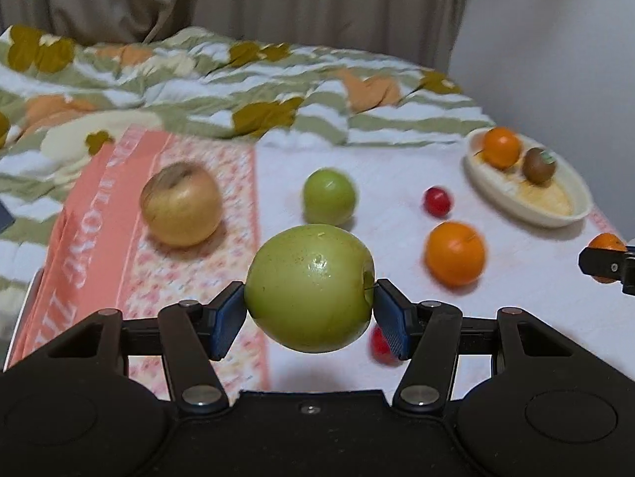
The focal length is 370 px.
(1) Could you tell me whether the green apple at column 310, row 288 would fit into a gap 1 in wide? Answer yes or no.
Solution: No.
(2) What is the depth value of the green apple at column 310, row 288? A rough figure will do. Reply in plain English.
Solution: The distance between the lens and the green apple at column 310, row 288 is 13 cm.
